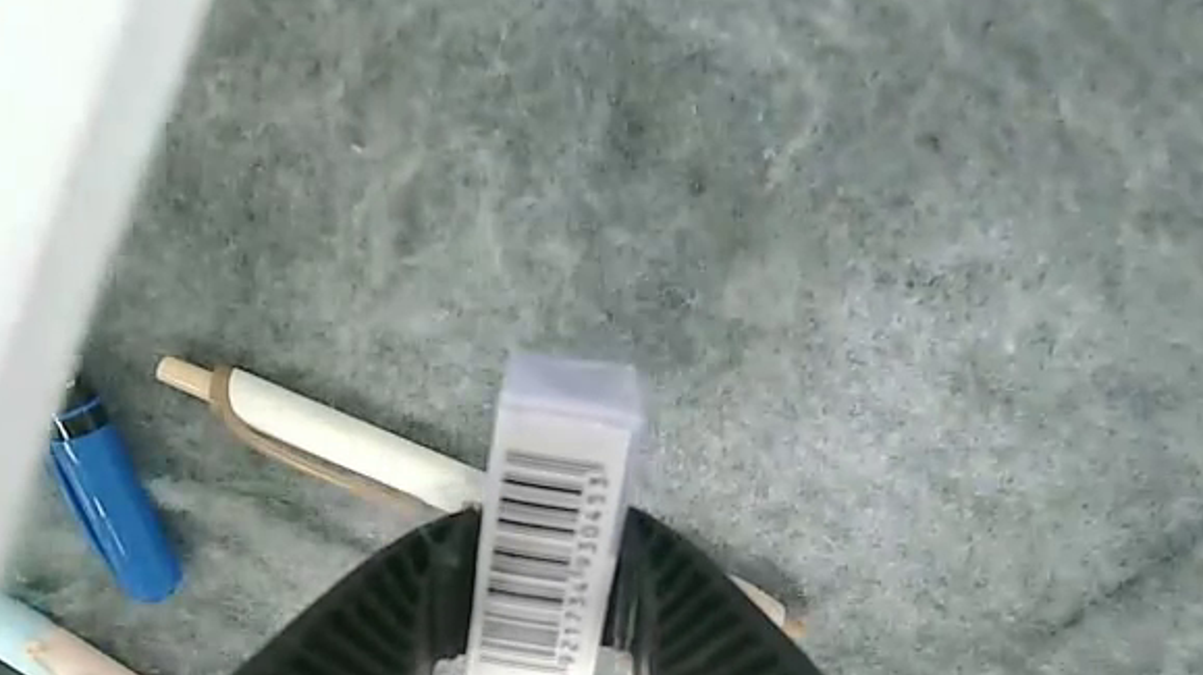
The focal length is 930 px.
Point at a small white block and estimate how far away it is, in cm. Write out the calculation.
Pixel: (559, 439)
Endpoints: (477, 583), (604, 604)
Apparent size = sqrt((604 - 477)^2 + (604 - 583)^2) = 129 px
True size ≈ 1.7 cm
Depth = focal length * true size / apparent size = 930 * 1.7 / 129 = 12.3 cm
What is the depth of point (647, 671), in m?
0.10
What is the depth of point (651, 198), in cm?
17.4
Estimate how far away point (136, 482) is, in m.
0.20
